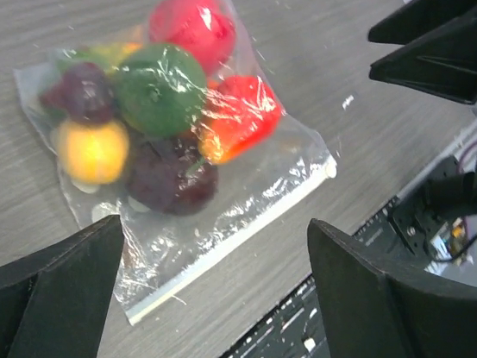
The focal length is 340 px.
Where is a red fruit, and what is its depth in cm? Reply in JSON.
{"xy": [189, 20], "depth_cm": 27.6}
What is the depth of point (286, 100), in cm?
45.2
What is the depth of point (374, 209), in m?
0.470
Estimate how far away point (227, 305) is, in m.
0.353
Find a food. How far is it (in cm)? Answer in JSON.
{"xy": [172, 181], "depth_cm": 29.1}
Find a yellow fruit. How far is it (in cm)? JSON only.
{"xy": [93, 153], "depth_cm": 27.2}
